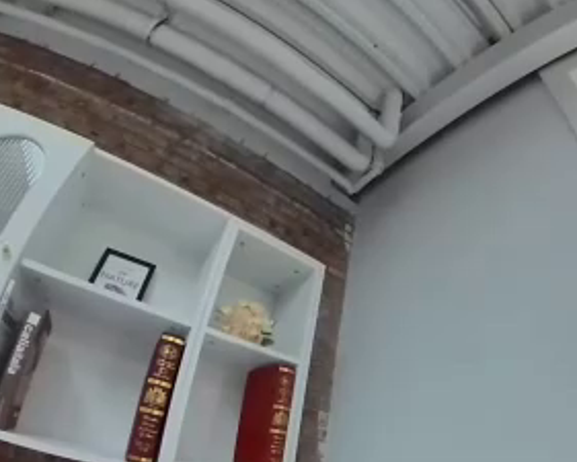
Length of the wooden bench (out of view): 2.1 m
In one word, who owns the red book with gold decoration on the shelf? Unknown
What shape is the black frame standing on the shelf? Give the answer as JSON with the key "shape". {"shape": "rectangular"}
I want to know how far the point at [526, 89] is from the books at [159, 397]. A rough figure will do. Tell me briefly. About 161 cm apart.
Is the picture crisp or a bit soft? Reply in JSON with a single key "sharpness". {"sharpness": "a bit soft"}
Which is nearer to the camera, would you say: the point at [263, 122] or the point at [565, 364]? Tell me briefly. The point at [565, 364] is nearer.
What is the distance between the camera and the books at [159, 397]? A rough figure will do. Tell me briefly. The books at [159, 397] sits about 55 cm away.
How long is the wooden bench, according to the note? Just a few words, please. 2.1 m long
